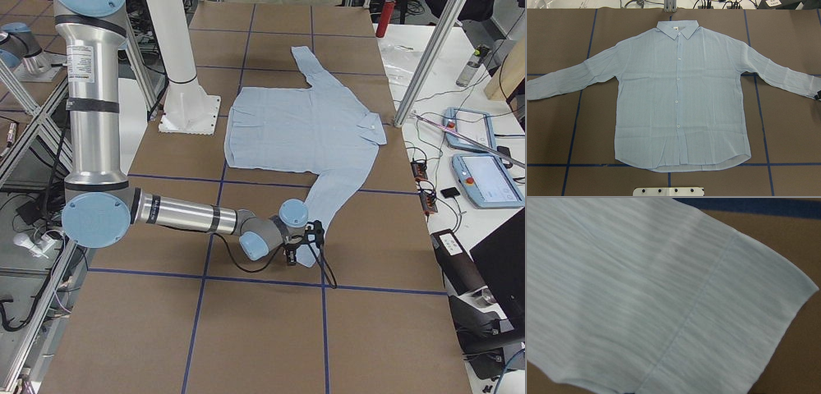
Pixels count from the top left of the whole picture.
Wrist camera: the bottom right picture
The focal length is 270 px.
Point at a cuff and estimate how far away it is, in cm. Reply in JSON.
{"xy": [733, 312], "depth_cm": 14.7}
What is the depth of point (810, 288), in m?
0.14
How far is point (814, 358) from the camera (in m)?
0.14
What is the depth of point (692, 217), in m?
0.15
